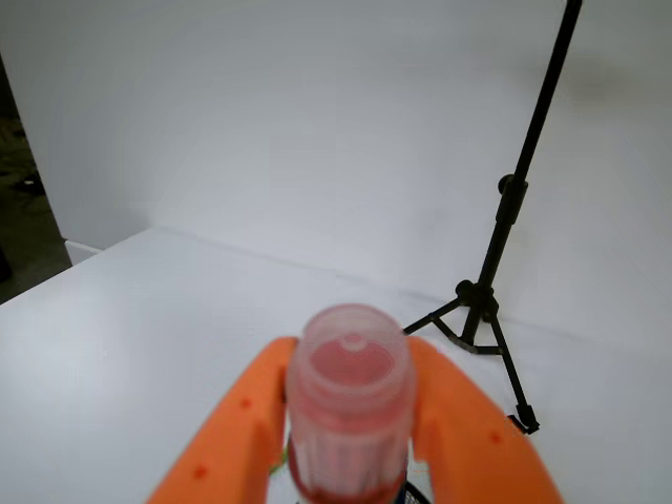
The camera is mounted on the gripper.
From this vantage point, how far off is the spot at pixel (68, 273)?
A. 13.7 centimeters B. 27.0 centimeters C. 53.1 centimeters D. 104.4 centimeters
C.
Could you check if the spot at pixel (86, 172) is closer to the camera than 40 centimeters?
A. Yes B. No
B.
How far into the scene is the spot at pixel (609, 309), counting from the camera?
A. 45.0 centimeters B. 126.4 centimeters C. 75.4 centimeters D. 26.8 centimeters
A.
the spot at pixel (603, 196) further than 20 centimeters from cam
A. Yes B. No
A.
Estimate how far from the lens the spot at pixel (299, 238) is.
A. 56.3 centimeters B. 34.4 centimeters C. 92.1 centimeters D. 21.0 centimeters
A.
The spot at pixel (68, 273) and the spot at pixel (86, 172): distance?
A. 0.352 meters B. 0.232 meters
B.
